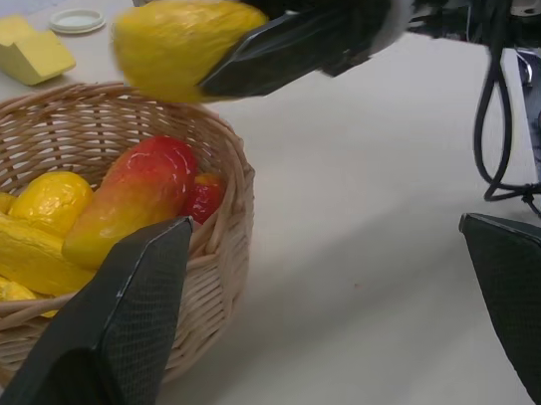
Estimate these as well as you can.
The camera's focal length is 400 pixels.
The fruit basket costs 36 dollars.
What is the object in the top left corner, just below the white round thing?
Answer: A yellow sponge or block
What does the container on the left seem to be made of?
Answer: Woven wicker
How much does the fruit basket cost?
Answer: 36 dollars
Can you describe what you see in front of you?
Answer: A wicker basket holding yellow and red fruit, possibly artificial, sits on a pale tabletop. Dark gripper fingers show at the bottom and right, and another dark gripper at the top is next to a blurry yellow object. A yellow block and a white round item are in the top left, and a black cable hangs on the right.
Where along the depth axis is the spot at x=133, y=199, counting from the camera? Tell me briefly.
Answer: The depth is 23 cm.
